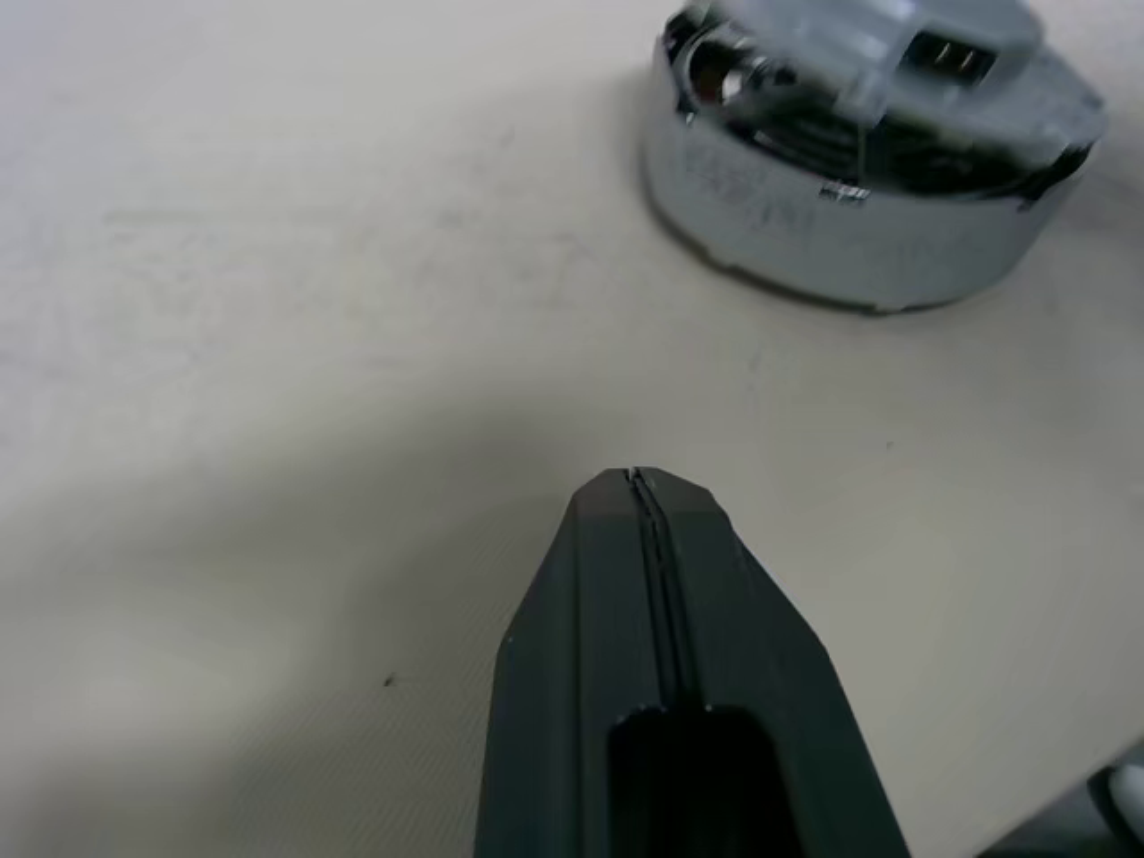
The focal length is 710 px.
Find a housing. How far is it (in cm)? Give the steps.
Pixel: (858, 215)
Edge pixels: (642, 156), (1087, 156)
Span in pixels = 1087 - 642 = 445 px
True span ~ 8.6 cm
Depth = focal length * true span / span in pixels = 710 * 8.6 / 445 = 13.7 cm
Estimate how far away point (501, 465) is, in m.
0.11
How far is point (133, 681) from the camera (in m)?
0.09
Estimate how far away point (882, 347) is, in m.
0.14
